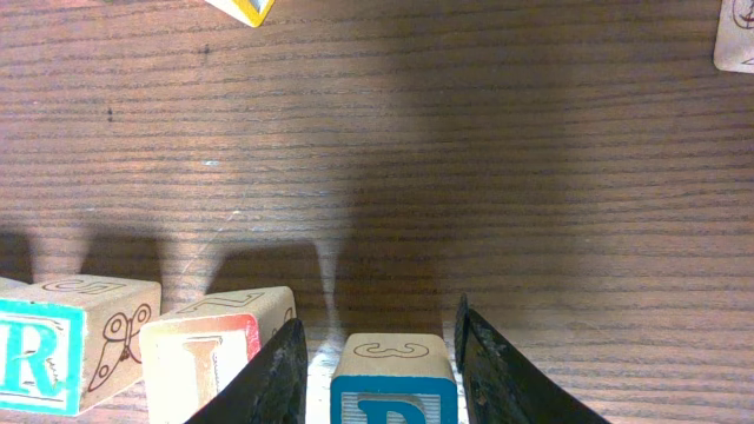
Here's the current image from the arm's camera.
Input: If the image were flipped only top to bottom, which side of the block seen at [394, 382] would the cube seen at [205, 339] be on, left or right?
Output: left
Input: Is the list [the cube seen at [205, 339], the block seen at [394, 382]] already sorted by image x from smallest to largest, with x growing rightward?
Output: yes
